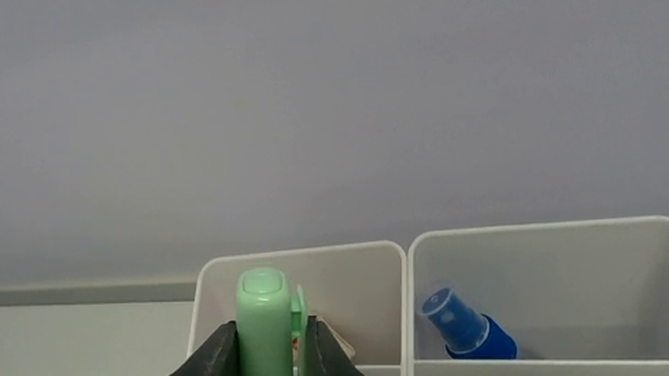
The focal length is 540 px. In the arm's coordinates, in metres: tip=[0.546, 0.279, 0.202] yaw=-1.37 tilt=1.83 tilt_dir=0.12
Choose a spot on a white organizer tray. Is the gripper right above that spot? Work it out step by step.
White organizer tray: at (601, 297)
Where the gripper would land: (272, 337)
Error right in the image ~ 0.112 m
Error up in the image ~ 0.057 m
Image right, in the arm's axes = (cos(yaw), sin(yaw)) = (cos(-1.37), sin(-1.37)) = (0.199, -0.980)
Image up, in the arm's axes = (-sin(yaw), cos(yaw)) = (0.980, 0.199)
Move = error right * image right + error up * image up = 0.112 * (0.199, -0.980) + 0.057 * (0.980, 0.199) = (0.078, -0.098) m
New position = tip + move = (0.546, 0.279) + (0.078, -0.098) = (0.624, 0.181) m
Distance to move = sqrt(0.078**2 + (-0.098)**2) = 0.125 m
Lined up (within 0.02 m)? 0.125 >= 0.02, so no
